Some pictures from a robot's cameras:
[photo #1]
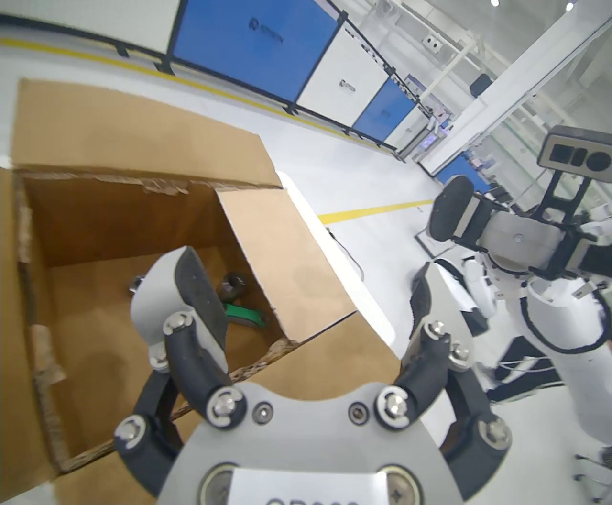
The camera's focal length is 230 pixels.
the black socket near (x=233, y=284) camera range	1.2 ft
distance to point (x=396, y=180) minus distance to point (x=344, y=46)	5.2 ft
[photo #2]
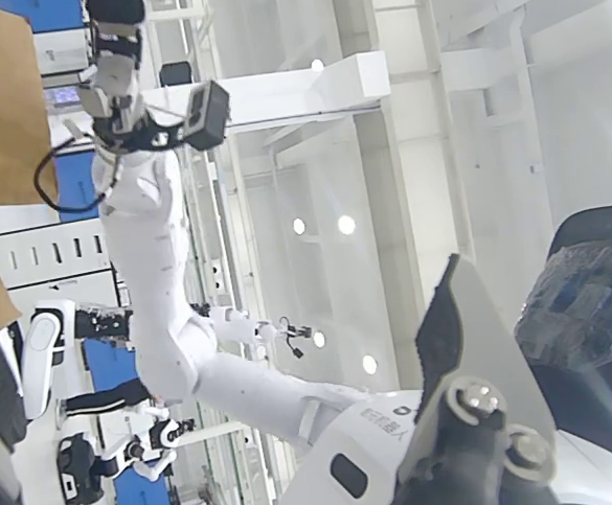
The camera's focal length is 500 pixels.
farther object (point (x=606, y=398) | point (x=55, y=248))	point (x=55, y=248)
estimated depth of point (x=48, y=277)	10.1 ft
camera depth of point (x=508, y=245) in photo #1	0.7 ft
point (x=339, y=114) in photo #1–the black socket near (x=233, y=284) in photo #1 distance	12.1 ft
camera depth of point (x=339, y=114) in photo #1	11.0 ft
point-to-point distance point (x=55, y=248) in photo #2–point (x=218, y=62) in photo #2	14.3 ft
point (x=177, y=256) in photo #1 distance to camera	0.3 ft
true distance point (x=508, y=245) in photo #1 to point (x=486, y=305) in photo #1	6.8 ft
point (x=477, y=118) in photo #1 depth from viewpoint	14.5 ft
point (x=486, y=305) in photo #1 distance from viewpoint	5.9 ft
